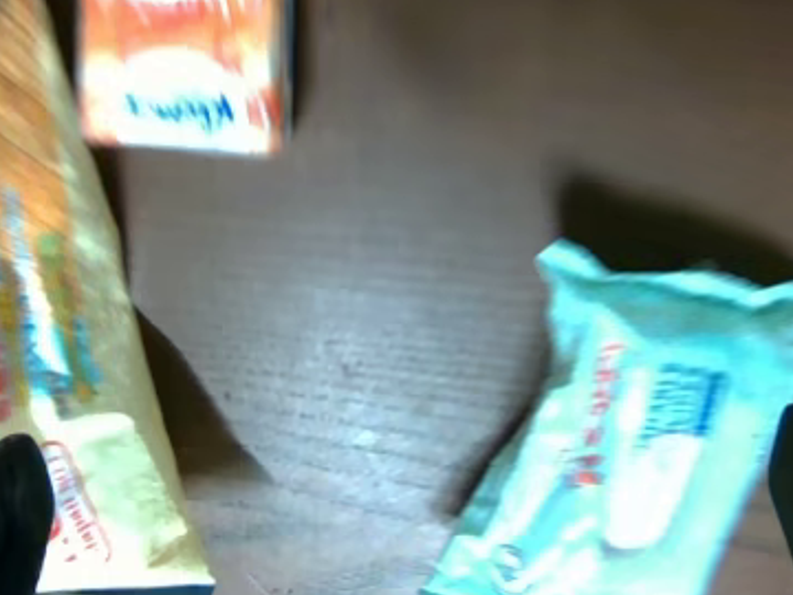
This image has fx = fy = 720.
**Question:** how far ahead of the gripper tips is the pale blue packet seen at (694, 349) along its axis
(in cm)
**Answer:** around 7.7 centimeters

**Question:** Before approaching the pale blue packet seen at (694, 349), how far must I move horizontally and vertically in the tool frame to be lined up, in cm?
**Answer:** right: 7.5 centimeters, then down: 3.0 centimeters

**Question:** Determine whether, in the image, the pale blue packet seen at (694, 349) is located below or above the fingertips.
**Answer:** above

